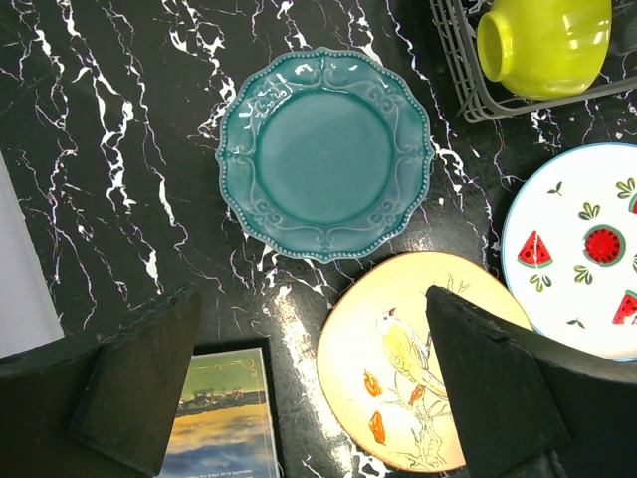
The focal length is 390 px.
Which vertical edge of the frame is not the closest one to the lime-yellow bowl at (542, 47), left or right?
left

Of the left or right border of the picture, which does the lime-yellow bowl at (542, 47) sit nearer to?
right

